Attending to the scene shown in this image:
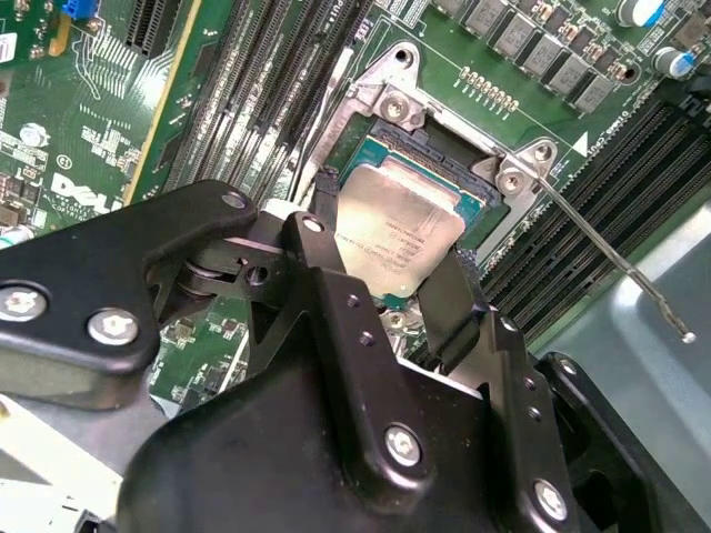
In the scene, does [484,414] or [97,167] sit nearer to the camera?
[484,414]

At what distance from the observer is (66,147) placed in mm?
149

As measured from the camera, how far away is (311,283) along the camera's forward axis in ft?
0.29

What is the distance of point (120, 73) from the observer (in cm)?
13.5

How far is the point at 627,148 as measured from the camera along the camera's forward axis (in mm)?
143

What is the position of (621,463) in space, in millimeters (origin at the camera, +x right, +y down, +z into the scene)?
(55, 41, 89)

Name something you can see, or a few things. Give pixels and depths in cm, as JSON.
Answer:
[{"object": "cpu", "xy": [397, 229], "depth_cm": 14.6}, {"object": "open socket", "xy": [439, 150], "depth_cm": 14.5}]

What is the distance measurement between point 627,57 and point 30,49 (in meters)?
0.17

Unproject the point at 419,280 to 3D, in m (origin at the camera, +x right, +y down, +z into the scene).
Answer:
(0.024, 0.006, 0.158)

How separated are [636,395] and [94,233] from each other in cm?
16.7

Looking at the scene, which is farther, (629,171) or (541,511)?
(629,171)

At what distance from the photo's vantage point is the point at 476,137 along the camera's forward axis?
5.40 inches

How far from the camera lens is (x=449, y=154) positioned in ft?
0.48

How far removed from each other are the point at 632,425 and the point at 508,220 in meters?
0.08

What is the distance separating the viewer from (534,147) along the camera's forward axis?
0.474ft

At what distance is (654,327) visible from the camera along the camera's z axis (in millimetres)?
157

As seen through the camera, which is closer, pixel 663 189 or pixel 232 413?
pixel 232 413
